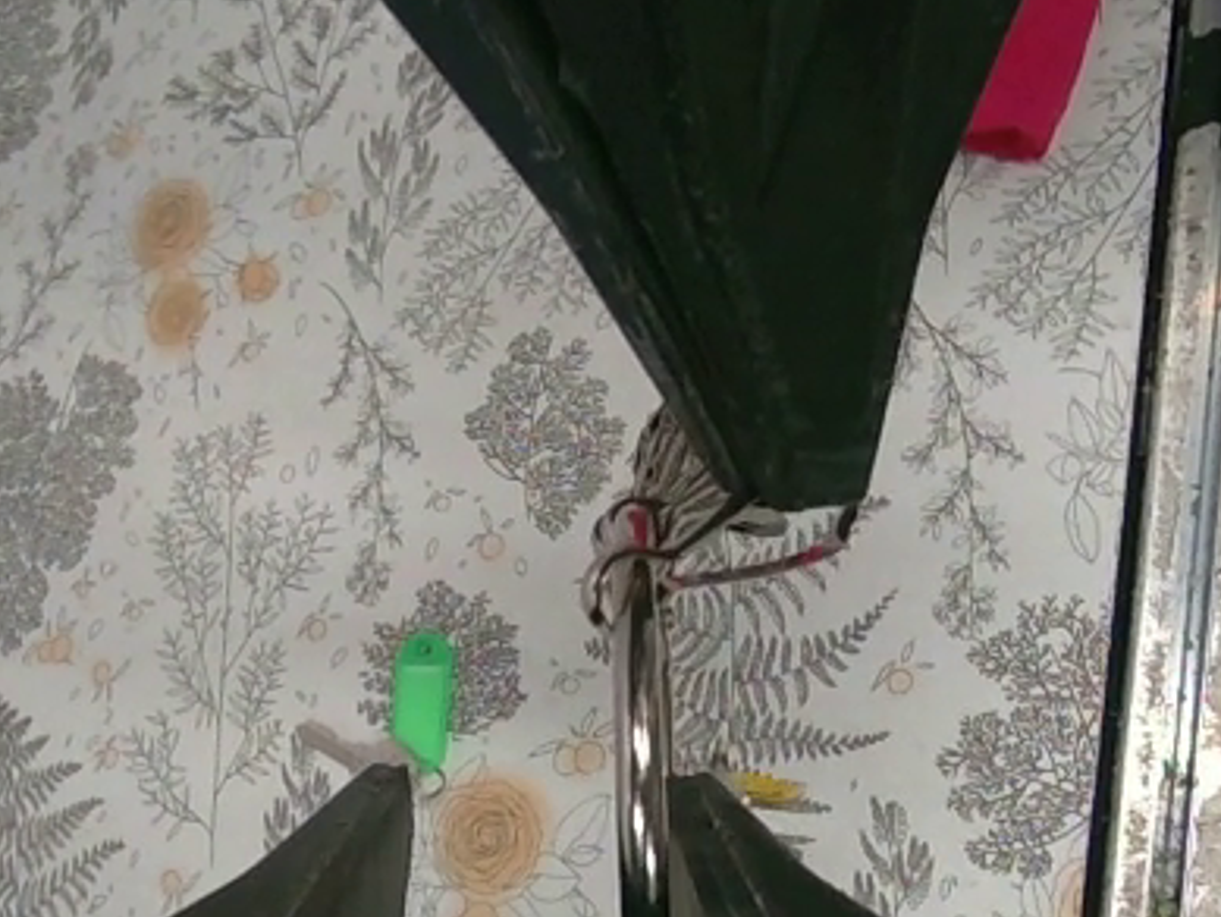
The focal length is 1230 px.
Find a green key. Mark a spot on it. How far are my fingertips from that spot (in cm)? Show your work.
Where the fingertips would meet: pixel (523, 797), depth ≈ 14.9 cm
Green key: pixel (425, 673), depth ≈ 41.8 cm
Ahead = object depth - fingertip depth = 41.8 - 14.9 = 26.9 cm
Right of the fingertips ≈ -4.0 cm
Down from the fingertips ≈ -0.9 cm
Distance = √(ahead² + right² + down²) = √(26.9² + (-4.0)² + (-0.9)²) = 27.2 cm
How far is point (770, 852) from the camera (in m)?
0.111
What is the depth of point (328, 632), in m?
0.438
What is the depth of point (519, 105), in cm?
10.4
